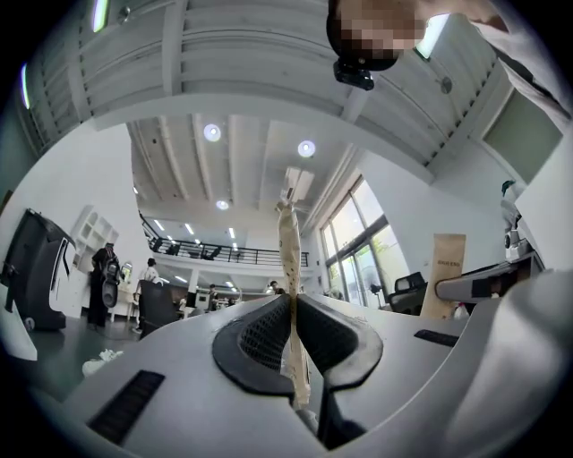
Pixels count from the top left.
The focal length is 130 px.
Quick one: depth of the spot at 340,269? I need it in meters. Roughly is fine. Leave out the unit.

4.65

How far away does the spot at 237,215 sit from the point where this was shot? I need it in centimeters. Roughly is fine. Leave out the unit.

699

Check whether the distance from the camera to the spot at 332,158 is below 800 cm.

yes

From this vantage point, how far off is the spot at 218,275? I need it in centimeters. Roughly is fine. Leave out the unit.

603

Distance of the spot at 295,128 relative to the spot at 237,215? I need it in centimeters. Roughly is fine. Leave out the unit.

501

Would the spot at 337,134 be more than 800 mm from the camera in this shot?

yes

